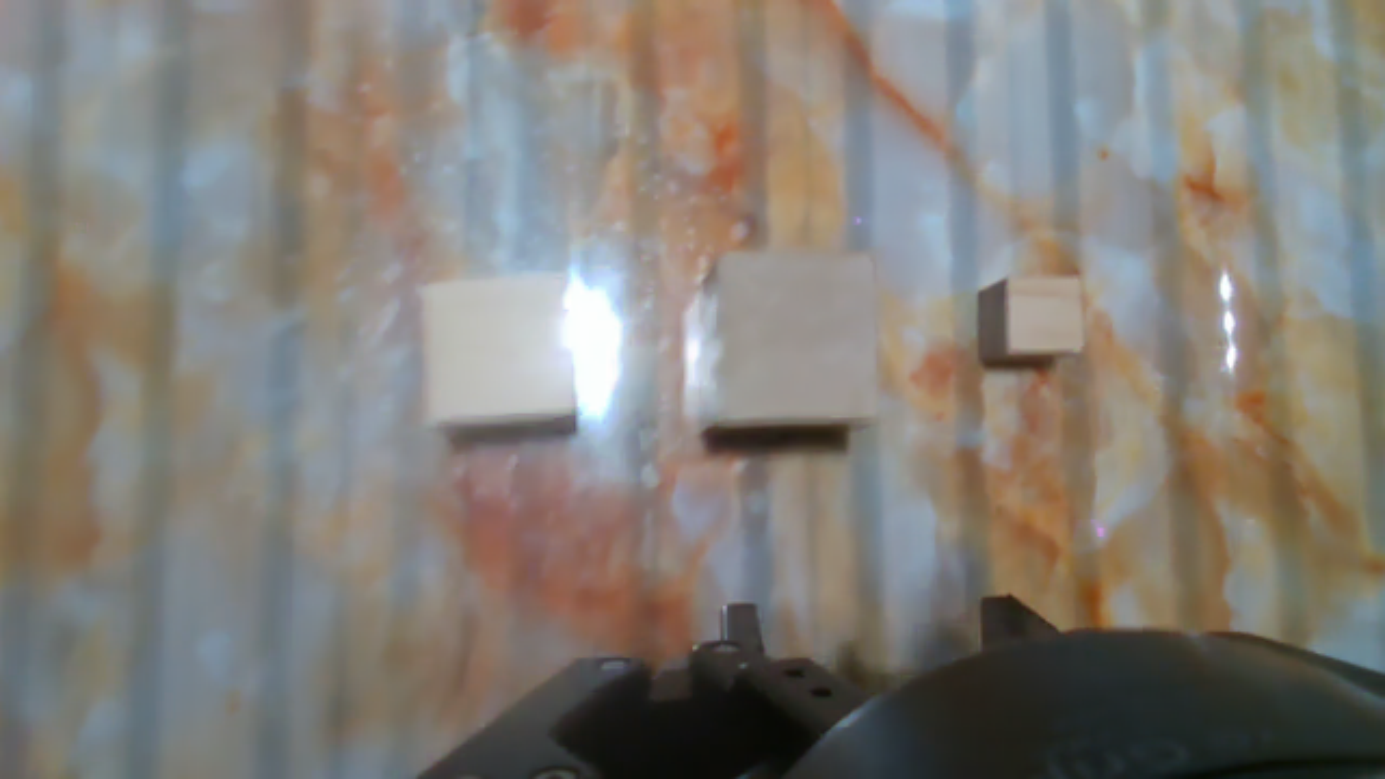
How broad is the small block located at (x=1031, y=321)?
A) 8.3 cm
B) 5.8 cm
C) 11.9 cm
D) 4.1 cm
D
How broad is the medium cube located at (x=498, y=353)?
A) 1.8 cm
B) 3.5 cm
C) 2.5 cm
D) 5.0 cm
D
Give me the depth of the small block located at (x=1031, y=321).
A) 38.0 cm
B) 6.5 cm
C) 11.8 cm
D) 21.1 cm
A
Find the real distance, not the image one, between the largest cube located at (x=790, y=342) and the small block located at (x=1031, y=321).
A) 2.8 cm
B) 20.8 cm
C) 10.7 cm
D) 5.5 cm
C
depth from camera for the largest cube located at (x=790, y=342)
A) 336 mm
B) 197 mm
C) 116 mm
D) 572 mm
A
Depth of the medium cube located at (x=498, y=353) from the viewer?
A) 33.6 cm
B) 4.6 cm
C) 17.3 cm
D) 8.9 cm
A
